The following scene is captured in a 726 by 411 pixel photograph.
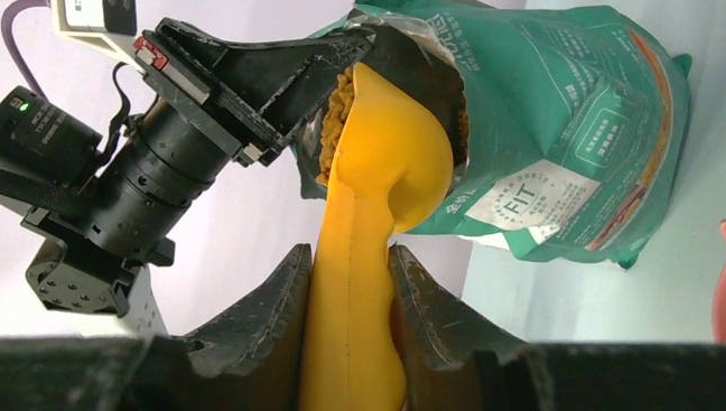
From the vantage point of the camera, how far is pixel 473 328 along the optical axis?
0.272 ft

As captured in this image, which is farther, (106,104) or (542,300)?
(106,104)

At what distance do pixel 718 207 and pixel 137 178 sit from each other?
44.3 centimetres

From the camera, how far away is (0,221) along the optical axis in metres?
0.725

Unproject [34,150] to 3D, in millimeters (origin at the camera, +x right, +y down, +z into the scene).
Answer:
(-183, -31, 263)

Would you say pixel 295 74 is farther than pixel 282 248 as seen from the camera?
No

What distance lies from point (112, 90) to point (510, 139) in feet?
2.262

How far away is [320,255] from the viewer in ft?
0.418

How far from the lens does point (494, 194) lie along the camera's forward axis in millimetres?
275

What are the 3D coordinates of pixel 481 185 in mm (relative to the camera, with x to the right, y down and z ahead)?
(62, -11, 256)

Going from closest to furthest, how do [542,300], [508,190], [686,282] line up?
[508,190], [686,282], [542,300]

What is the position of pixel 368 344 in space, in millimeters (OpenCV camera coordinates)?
(1, 30, 104)

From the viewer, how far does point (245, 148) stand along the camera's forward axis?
10.57 inches

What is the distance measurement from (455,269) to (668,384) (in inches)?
34.31

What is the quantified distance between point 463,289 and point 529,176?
0.587 meters

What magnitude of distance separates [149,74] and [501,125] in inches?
7.44

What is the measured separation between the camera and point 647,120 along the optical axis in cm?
29.3

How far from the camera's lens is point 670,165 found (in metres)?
0.383

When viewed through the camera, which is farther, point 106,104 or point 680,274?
point 106,104

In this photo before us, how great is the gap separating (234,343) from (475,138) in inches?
6.72

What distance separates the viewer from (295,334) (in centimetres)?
9.0

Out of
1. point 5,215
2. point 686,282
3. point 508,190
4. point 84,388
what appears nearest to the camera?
point 84,388

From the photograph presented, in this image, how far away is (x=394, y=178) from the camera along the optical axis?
16.5cm
